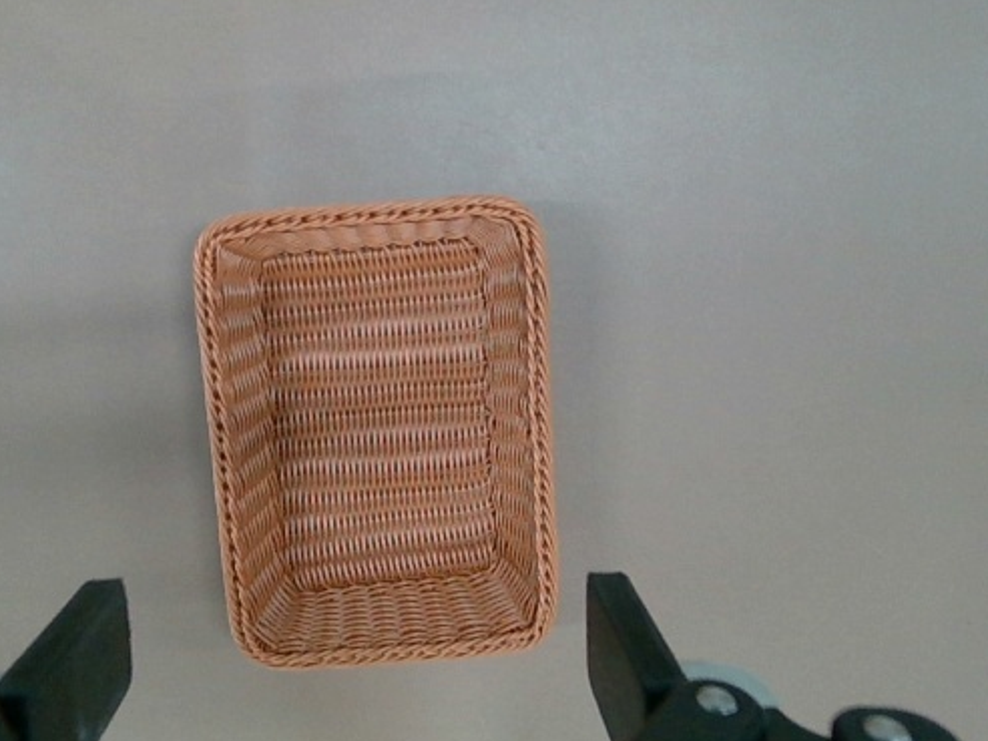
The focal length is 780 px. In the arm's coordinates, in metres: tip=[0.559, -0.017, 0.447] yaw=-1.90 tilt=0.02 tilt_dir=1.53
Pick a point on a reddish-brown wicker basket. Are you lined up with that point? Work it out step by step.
Reddish-brown wicker basket: pixel (376, 334)
Where the gripper would land: (400, 314)
Offset right in the picture: about -0.019 m
Offset up in the picture: about -0.015 m
Picture right, in the arm's axes = (cos(yaw), sin(yaw)) = (cos(-1.90), sin(-1.90)) = (-0.323, -0.946)
Picture up, in the arm's axes = (-sin(yaw), cos(yaw)) = (0.946, -0.323)
Move = offset right * picture right + offset up * picture up = -0.019 * (-0.323, -0.946) + (-0.015) * (0.946, -0.323) = (-0.008, 0.023) m
Goal = tip + move = (0.559, -0.017) + (-0.008, 0.023) = (0.551, 0.006) m
Length of the move = sqrt((-0.008)^2 + 0.023^2) = 0.024 m
Lined up (within 0.02 m)? 0.024 >= 0.02, so no
